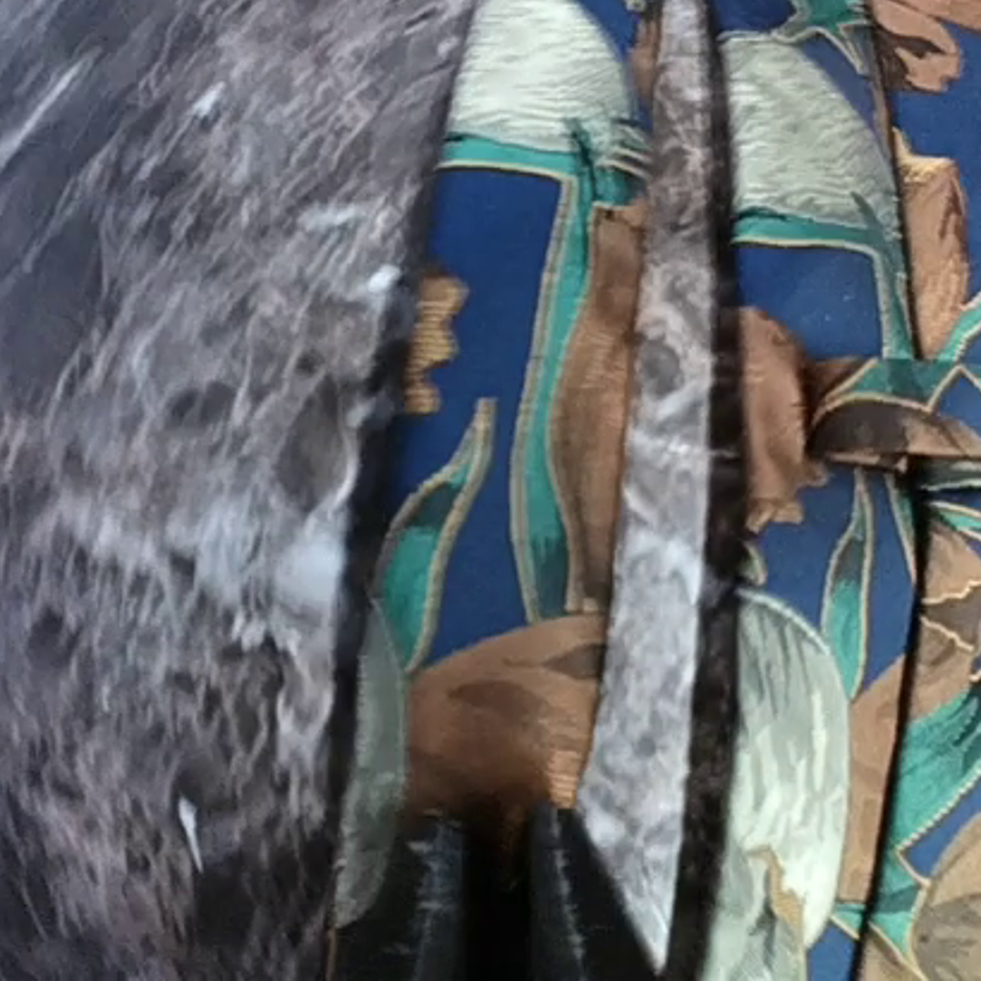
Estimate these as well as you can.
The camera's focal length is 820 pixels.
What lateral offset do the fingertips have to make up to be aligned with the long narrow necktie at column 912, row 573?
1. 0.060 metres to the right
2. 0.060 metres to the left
1. 0.060 metres to the right
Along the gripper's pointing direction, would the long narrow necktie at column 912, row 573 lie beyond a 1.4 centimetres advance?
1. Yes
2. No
1. Yes
